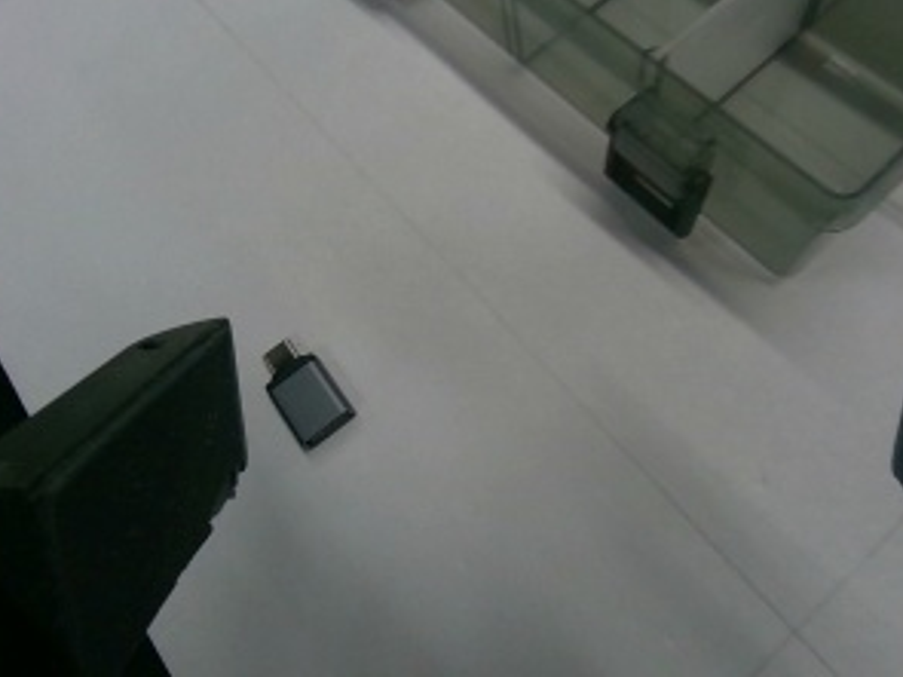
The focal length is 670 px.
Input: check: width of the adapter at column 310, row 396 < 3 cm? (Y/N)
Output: Y
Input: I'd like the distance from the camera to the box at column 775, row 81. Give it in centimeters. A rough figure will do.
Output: 18 cm
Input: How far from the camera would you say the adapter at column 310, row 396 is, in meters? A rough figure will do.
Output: 0.16 m
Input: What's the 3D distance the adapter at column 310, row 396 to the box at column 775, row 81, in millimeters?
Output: 147 mm
